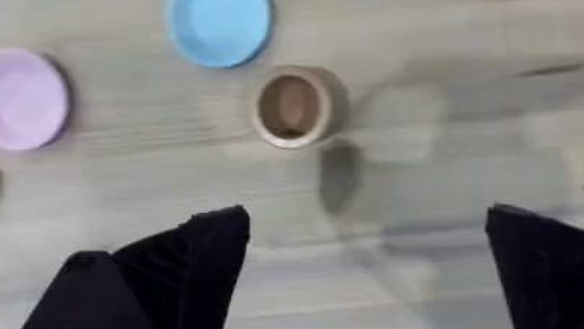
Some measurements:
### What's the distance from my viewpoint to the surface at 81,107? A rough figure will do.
45 cm, roughly.

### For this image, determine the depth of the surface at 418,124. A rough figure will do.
Somewhere near 41 cm.

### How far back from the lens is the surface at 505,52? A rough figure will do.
Looks like 40 cm.

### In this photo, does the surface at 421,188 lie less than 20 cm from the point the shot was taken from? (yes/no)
No.

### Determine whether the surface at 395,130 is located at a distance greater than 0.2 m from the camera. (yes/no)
Yes.

